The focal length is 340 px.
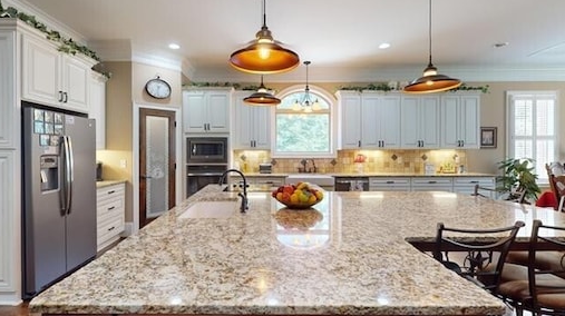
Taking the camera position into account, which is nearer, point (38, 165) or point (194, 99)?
point (38, 165)

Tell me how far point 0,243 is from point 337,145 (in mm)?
5018

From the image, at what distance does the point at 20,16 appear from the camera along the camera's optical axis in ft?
8.92

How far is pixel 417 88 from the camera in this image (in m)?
3.10

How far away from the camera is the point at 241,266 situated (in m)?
1.23

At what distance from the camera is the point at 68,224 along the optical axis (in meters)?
3.26

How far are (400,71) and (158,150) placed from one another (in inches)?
175

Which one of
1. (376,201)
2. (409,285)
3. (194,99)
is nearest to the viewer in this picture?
(409,285)

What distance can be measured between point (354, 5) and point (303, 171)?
3297mm

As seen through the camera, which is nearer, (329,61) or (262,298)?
(262,298)

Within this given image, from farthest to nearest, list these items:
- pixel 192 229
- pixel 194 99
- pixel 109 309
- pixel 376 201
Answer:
pixel 194 99, pixel 376 201, pixel 192 229, pixel 109 309

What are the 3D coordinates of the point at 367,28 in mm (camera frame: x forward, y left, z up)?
(4302, -1047, 1626)

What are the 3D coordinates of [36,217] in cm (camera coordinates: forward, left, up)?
(285, 215, -52)

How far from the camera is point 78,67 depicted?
12.0 ft

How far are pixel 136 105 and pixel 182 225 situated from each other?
3576 millimetres

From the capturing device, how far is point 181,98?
553cm

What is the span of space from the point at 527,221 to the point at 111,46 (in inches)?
201

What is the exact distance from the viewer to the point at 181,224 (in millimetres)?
1907

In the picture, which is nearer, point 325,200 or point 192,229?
point 192,229

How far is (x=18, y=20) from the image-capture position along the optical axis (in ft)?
8.75

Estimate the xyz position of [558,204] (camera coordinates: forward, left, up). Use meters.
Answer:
(4.16, -3.17, -0.53)

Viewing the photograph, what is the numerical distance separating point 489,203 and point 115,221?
171 inches

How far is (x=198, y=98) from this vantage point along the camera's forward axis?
18.6ft
